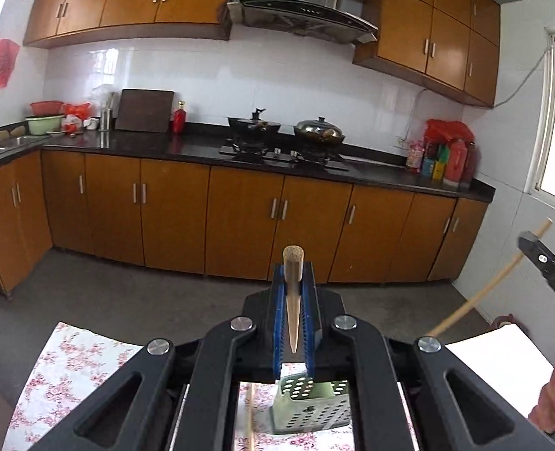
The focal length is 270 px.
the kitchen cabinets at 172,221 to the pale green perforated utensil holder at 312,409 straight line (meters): 1.30
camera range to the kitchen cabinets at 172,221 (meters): 1.40
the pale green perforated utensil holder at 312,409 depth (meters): 0.28
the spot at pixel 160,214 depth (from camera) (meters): 1.38
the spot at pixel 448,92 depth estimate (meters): 1.59
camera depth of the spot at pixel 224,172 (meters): 1.31
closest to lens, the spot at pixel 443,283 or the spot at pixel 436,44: spot at pixel 436,44
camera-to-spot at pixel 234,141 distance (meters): 1.57
